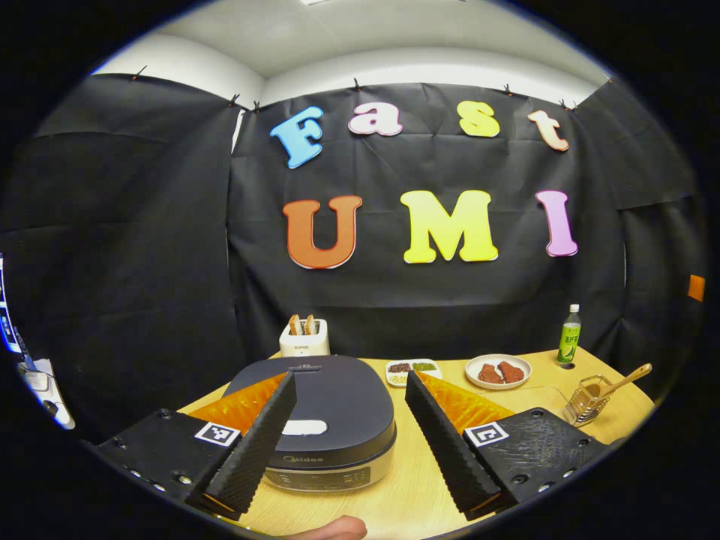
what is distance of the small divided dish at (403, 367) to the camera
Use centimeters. It's 64.2 cm away.
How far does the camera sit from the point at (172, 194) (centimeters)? Depth: 64.9 cm.
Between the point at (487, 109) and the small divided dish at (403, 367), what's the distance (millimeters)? Around 1252 mm, point to point.
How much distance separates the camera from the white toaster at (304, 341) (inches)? I'd estimate 21.1 in.
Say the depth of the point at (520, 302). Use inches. Roughly 28.9 in.
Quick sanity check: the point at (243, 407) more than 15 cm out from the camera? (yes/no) no
